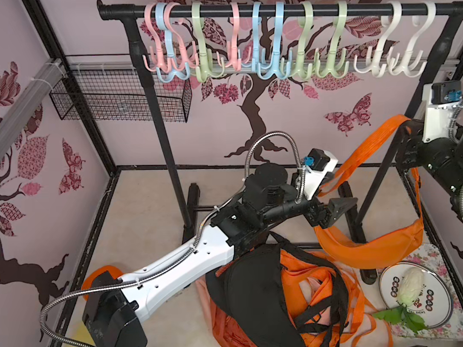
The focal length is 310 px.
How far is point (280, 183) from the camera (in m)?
0.509
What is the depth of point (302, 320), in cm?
79.9
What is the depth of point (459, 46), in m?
0.922
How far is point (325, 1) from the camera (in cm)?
82.0
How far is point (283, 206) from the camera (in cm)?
57.7
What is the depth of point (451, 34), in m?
0.560
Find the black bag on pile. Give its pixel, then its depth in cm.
(284, 297), 80.5 cm
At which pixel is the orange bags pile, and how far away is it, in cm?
(264, 300), 77.4 cm
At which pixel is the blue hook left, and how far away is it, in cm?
(160, 10), 51.2 cm
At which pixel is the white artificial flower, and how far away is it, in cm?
(410, 287), 86.6 cm
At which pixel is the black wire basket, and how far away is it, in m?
(108, 97), 1.235 m
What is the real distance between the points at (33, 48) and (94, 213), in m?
0.561
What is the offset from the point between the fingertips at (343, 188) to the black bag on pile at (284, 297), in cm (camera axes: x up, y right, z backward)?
-28.0, -10.6, -15.6
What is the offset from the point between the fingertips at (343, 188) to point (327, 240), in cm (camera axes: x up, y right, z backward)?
-13.1, 0.5, -14.7
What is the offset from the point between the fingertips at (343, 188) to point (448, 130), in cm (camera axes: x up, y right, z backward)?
8.6, 10.9, 17.1
